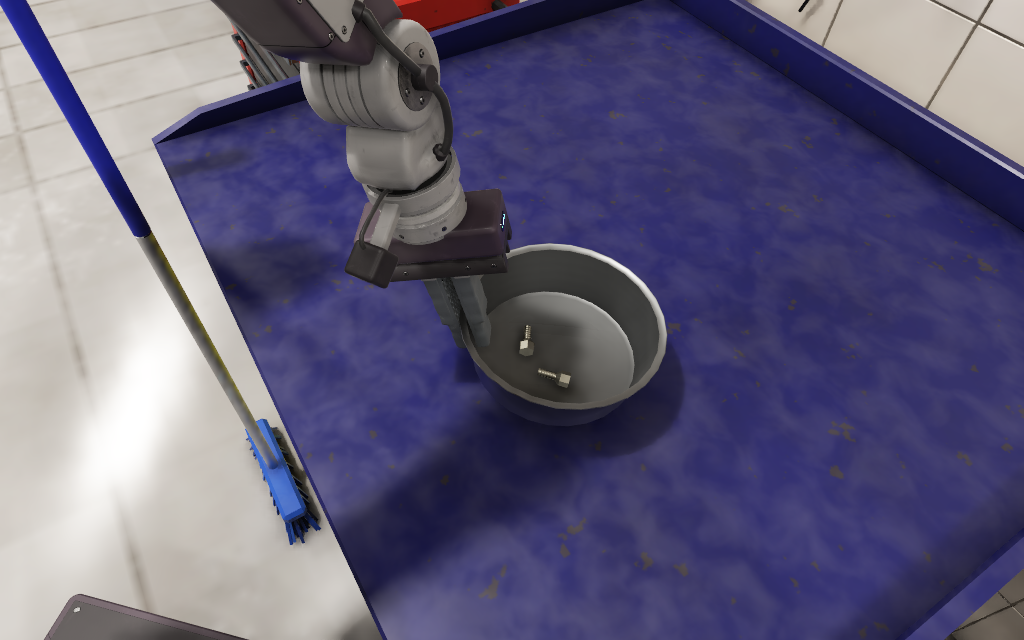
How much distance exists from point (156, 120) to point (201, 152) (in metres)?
1.739

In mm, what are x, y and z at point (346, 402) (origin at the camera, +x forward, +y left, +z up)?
(641, 160, -80)

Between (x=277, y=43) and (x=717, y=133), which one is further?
(x=717, y=133)

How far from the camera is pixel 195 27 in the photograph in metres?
2.714

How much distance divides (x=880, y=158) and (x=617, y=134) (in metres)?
0.359

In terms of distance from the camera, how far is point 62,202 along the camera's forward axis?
2.047 m

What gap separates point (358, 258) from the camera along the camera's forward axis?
1.405 feet

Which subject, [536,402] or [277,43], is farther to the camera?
[536,402]

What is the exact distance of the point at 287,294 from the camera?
72.4 cm

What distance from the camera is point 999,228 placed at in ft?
2.703

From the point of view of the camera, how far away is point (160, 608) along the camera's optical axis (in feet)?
4.347

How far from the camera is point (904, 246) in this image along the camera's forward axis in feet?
2.621

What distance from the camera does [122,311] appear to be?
178.9cm

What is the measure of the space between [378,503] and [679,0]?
3.274 ft

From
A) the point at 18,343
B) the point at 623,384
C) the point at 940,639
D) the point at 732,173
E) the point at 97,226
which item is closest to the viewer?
the point at 940,639

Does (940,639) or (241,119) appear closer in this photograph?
(940,639)

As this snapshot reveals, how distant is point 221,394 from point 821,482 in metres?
1.439

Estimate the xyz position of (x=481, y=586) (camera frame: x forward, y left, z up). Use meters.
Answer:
(0.538, 0.025, -0.217)

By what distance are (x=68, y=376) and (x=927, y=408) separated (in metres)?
1.821

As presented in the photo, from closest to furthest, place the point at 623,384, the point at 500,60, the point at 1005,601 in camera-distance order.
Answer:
the point at 623,384 → the point at 500,60 → the point at 1005,601

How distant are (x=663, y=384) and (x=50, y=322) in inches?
69.32

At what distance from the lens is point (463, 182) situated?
0.849m

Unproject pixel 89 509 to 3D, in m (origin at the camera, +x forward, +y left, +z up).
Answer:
(1.447, 0.923, -0.414)
